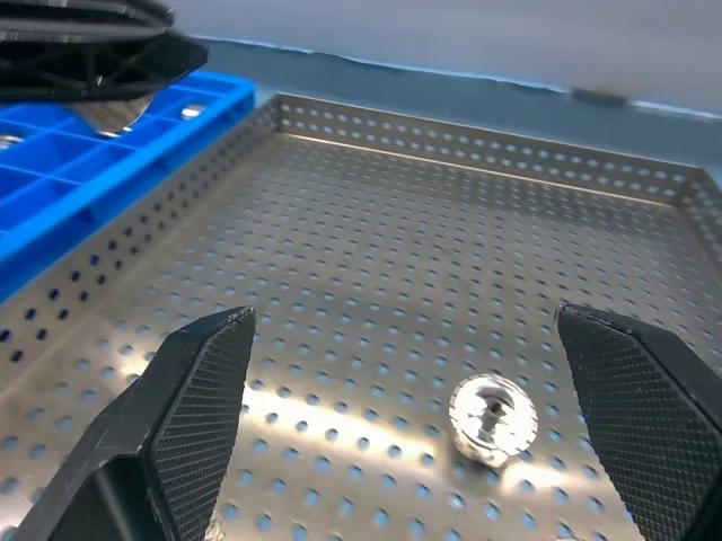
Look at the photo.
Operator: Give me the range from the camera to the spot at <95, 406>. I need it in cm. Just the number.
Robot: 22.5
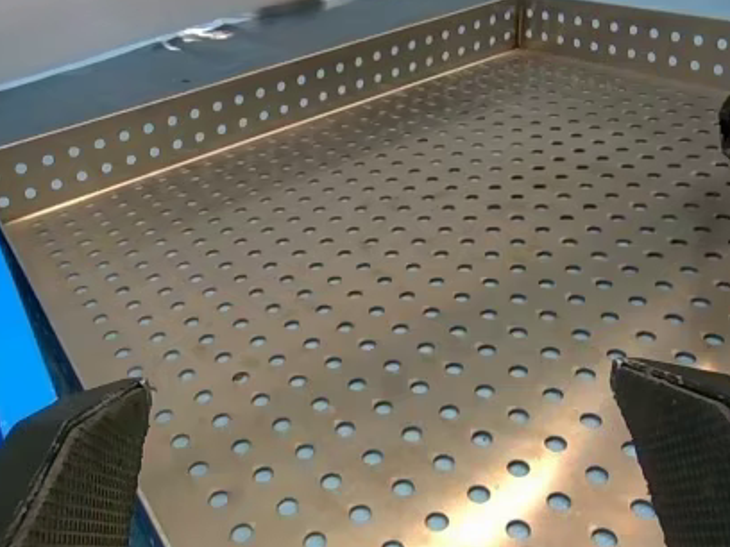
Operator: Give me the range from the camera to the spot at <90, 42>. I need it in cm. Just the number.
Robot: 66.9
